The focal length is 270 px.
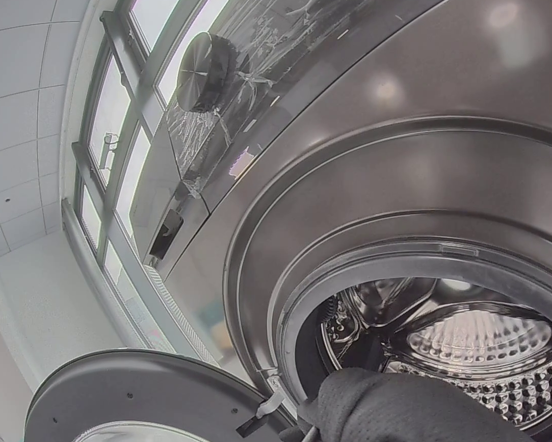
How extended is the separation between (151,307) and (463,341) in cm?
273.5

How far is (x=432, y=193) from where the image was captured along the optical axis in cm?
12.9

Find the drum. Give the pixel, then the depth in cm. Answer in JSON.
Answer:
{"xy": [477, 349], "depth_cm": 36.3}

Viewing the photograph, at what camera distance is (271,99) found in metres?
0.167

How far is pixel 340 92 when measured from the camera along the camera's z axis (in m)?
0.139

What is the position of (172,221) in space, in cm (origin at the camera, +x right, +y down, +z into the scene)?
(-11.4, -0.2, 29.6)

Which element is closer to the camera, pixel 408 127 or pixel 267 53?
pixel 408 127

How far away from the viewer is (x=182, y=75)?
204 millimetres

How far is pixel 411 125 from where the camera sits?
4.81 inches

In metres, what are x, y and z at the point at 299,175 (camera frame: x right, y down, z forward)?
(0.015, -0.031, 0.178)

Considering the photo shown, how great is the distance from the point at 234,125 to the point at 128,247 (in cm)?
283.9

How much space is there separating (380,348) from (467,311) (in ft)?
0.687

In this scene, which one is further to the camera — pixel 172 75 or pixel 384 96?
pixel 172 75

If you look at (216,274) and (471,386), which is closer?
(216,274)

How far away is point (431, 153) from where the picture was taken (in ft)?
0.399

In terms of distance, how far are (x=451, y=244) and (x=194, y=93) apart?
199 millimetres

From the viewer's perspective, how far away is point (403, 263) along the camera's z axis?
0.472ft

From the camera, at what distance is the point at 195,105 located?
0.633 ft
